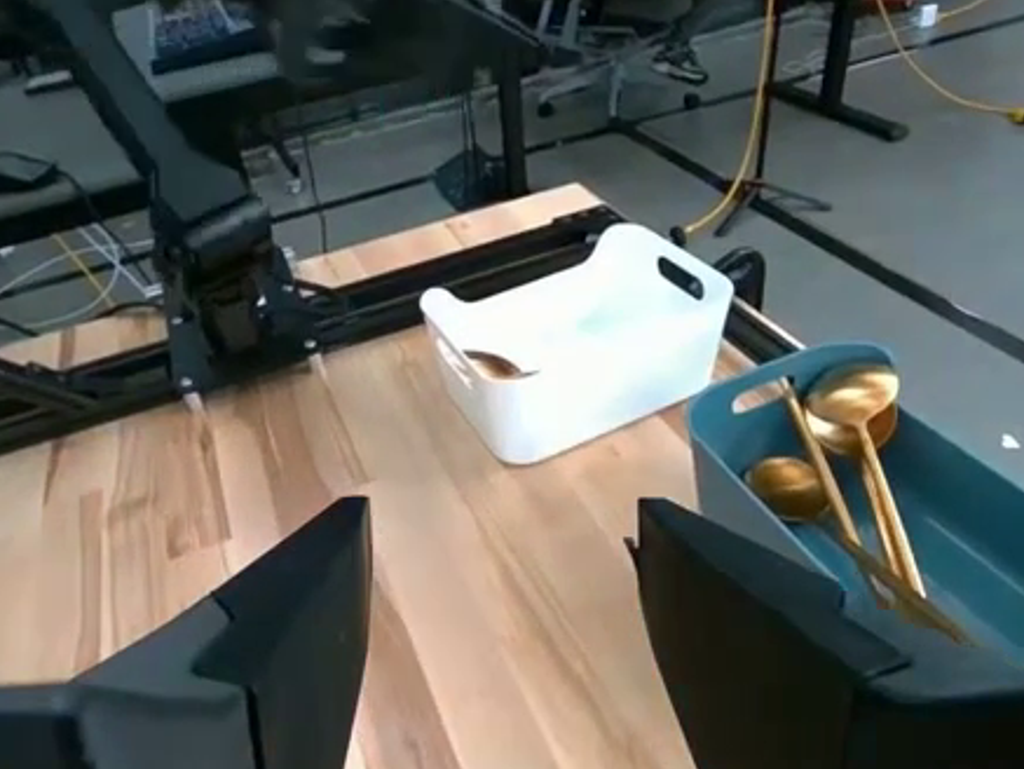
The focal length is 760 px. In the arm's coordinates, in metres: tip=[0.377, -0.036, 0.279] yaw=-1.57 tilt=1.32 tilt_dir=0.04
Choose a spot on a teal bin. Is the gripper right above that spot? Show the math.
Teal bin: pixel (990, 556)
Spot straight below the gripper: below the picture
Gap right in the picture: about 0.248 m
Gap up in the picture: about 0.202 m
Picture right, in the arm's axes = (cos(yaw), sin(yaw)) = (cos(-1.57), sin(-1.57)) = (0.001, -1.000)
Picture up, in the arm's axes = (-sin(yaw), cos(yaw)) = (1.000, 0.001)
Move = gap right * picture right + gap up * picture up = 0.248 * (0.001, -1.000) + 0.202 * (1.000, 0.001) = (0.202, -0.248) m
Goal = tip + move = (0.377, -0.036) + (0.202, -0.248) = (0.579, -0.284) m
Distance to move = sqrt(0.202^2 + (-0.248)^2) = 0.320 m
Lined up (within 0.02 m)? 0.320 >= 0.02, so no
